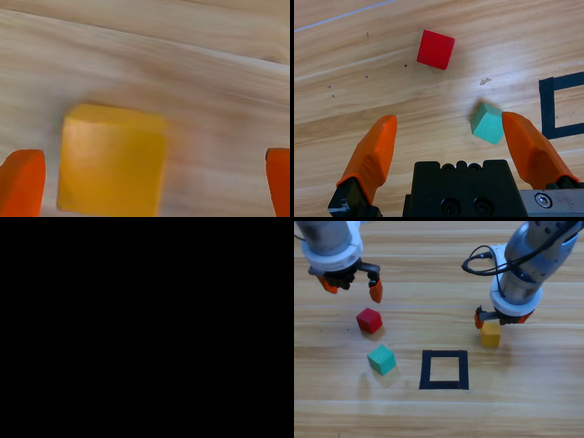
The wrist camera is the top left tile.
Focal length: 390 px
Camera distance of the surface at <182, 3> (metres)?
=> 0.177
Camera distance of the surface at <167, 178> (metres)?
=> 0.191
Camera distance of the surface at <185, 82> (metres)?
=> 0.183
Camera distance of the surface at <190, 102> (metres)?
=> 0.185
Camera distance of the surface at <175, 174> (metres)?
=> 0.191
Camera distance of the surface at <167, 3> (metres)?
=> 0.177
